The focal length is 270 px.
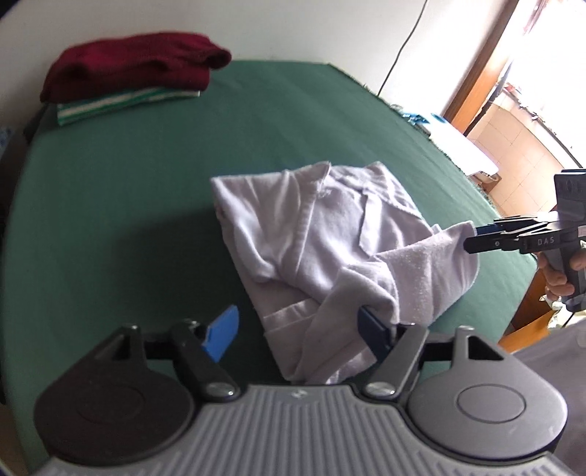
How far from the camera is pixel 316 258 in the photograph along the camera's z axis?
21.8cm

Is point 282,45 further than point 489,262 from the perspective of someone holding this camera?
Yes

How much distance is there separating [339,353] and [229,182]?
0.170 metres

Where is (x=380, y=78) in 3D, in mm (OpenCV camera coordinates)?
(290, -606, 840)

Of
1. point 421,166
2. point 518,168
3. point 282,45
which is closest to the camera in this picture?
point 421,166

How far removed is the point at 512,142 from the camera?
1.667 metres

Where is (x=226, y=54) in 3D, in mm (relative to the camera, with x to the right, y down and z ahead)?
(-125, -313, 360)

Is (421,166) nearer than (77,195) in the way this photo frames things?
No

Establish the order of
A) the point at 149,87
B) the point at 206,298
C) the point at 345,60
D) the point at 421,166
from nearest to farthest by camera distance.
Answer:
the point at 206,298
the point at 149,87
the point at 421,166
the point at 345,60

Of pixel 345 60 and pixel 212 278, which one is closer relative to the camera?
pixel 212 278

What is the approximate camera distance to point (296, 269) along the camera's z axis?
20.8 centimetres

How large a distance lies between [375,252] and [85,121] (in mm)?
464

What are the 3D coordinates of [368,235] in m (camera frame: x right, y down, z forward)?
(0.064, -0.007, 0.256)

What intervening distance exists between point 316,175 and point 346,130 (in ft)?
0.835

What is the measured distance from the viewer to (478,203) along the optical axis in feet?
1.530

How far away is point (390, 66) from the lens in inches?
31.48

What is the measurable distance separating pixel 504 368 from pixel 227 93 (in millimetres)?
524

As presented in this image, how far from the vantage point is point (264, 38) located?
555 mm

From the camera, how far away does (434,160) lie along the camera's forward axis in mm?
505

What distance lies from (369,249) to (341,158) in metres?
0.195

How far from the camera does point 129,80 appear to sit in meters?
0.299

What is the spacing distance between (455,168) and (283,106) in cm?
39.2

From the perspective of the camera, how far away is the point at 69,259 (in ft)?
0.611
